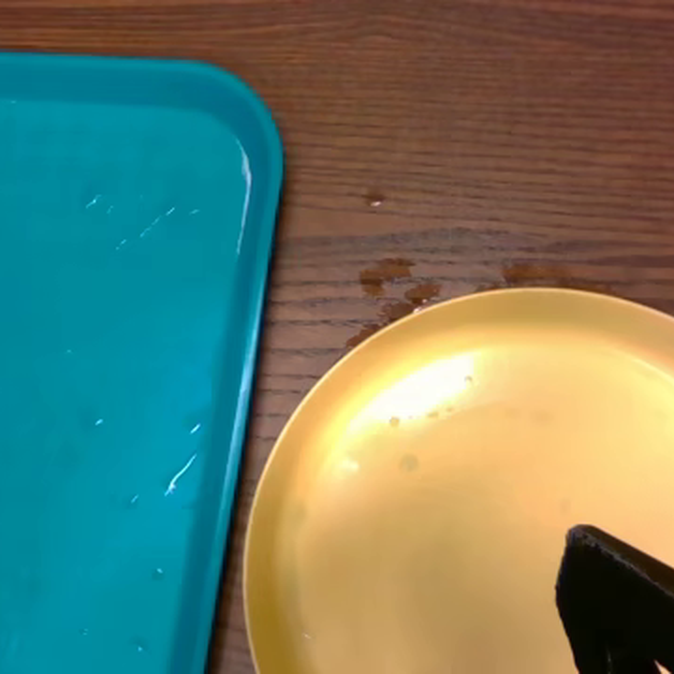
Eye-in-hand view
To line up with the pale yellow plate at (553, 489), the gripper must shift right.
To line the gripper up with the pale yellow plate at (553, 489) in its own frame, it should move 99 mm right and 64 mm down.
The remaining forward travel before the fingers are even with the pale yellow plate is 97 mm.
